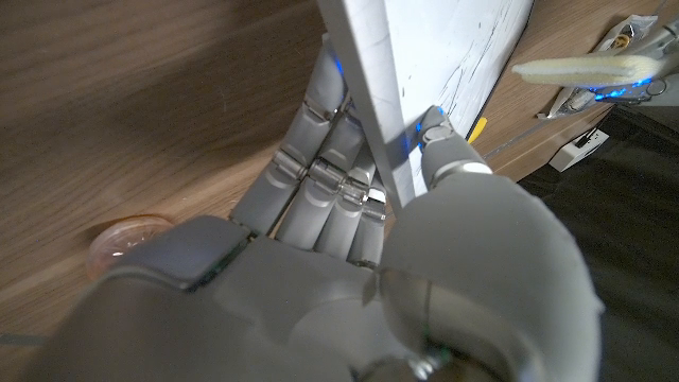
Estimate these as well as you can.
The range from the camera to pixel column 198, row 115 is 18.7 cm.
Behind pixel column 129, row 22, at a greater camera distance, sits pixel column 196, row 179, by 8.9 cm.
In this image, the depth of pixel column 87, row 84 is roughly 14.6 cm.
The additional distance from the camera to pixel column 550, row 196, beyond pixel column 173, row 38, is 56.9 cm.
